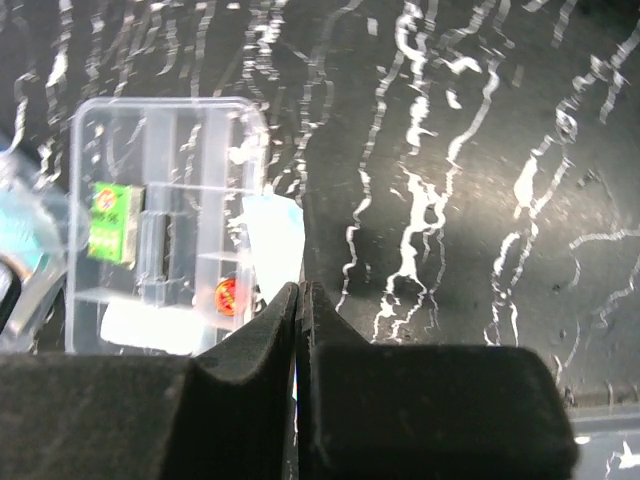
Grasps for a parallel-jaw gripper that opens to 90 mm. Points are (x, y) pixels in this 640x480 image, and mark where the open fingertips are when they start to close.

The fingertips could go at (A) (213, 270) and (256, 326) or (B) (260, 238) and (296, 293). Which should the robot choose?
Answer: A

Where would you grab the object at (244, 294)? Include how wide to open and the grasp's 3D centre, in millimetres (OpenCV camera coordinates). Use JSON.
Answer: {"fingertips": [[217, 269], [256, 324]], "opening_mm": 48, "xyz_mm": [-60, 37, 279]}

